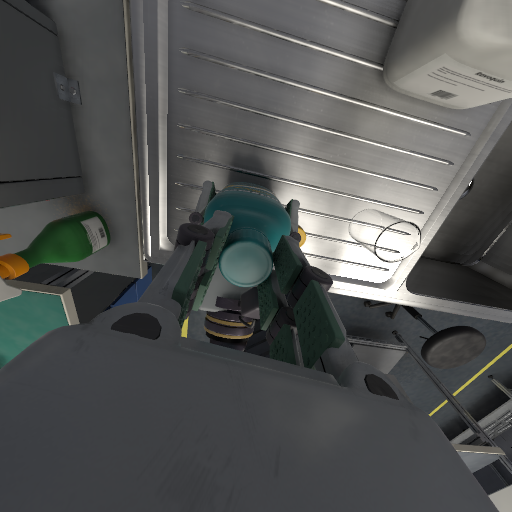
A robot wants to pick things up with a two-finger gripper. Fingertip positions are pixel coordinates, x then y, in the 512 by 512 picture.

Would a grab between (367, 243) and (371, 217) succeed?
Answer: No

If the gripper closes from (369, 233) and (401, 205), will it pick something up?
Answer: No

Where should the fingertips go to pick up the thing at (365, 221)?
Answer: [[357, 250], [393, 207]]

